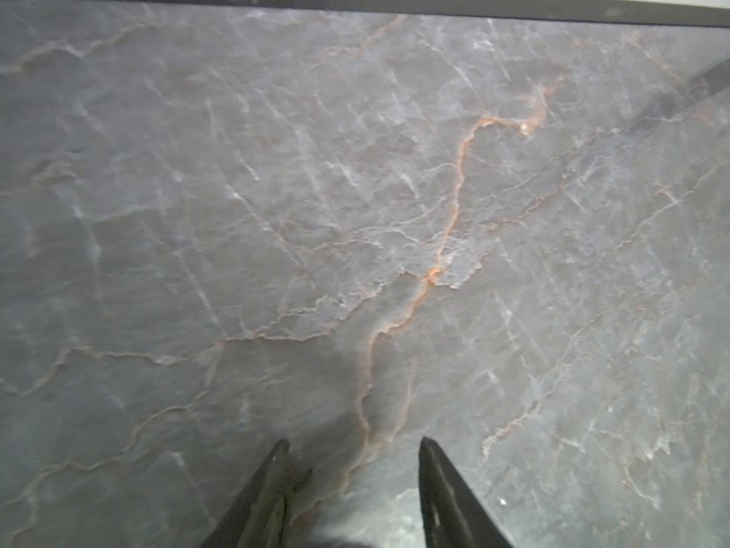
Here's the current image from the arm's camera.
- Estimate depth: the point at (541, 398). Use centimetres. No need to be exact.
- 14 cm
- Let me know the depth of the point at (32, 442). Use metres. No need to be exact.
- 0.08 m
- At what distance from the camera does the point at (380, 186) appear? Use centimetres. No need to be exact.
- 13 cm
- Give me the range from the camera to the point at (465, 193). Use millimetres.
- 142 mm
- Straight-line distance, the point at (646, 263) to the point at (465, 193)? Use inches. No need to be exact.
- 5 in
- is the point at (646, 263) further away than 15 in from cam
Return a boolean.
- False
